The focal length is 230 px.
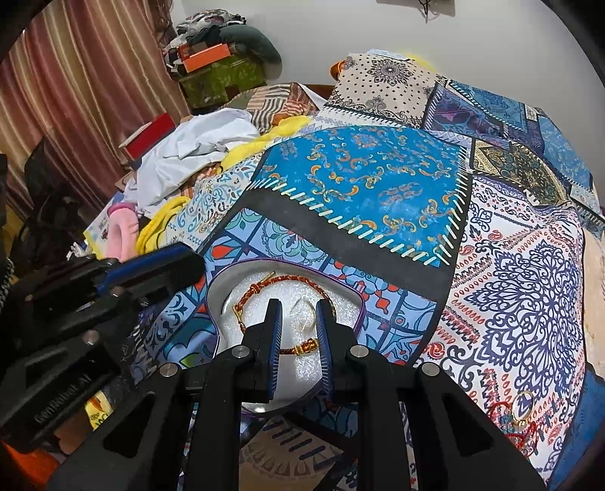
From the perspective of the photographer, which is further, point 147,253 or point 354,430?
point 147,253

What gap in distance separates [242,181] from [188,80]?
151.0 cm

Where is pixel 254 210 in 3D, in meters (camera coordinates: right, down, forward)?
(-0.038, -0.037, 0.212)

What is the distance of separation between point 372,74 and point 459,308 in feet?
1.74

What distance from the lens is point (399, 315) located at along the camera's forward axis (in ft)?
0.49

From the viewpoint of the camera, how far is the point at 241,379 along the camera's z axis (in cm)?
6.7

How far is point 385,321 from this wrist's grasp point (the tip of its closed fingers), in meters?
0.07

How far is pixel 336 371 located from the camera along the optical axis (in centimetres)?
7.1

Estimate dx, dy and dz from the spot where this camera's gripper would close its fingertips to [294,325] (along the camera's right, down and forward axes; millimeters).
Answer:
(-1, 9, 7)

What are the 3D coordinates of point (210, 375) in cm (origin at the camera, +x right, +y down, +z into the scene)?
(-2.7, 4.0, 6.3)

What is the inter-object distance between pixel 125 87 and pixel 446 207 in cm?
185.8

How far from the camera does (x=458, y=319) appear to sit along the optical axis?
0.391ft

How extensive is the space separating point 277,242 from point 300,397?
4.89 inches

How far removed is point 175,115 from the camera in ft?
4.41

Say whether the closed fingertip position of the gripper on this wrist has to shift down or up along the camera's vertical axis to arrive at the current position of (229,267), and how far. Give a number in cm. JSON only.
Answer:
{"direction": "up", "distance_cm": 2.5}

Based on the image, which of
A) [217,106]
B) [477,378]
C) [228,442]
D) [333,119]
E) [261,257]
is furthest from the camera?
[217,106]

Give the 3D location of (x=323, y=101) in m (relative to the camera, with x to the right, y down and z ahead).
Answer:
(0.109, -0.577, 0.769)

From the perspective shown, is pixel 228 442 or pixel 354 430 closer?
pixel 228 442

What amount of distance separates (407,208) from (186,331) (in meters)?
0.22

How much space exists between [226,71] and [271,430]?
1600mm

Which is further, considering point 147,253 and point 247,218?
point 247,218

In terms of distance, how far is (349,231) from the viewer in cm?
19.9

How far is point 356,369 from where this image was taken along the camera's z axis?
71mm

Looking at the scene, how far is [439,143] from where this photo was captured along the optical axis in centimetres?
28.1

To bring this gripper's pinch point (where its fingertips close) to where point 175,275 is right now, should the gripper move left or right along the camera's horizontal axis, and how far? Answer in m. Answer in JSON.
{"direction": "left", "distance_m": 0.059}

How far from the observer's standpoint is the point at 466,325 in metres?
0.11

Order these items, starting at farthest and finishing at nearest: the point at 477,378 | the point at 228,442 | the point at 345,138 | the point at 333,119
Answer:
the point at 333,119 > the point at 345,138 > the point at 477,378 > the point at 228,442
